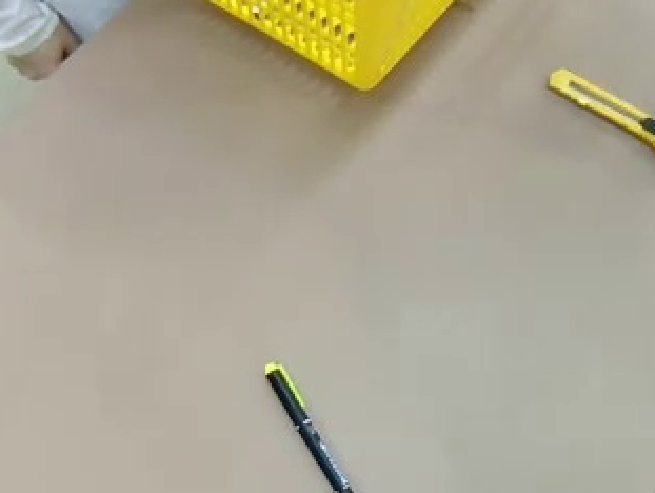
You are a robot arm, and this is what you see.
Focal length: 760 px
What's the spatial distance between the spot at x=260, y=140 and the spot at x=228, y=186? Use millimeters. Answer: 48 millimeters
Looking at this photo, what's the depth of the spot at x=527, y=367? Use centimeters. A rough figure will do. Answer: 54 centimeters
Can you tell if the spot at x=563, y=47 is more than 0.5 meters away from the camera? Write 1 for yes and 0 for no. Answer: 1
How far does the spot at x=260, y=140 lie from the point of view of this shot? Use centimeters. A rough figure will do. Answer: 60 centimeters
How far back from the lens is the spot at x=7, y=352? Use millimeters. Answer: 528 millimeters
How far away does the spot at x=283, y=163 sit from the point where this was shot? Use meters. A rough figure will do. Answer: 0.60 meters
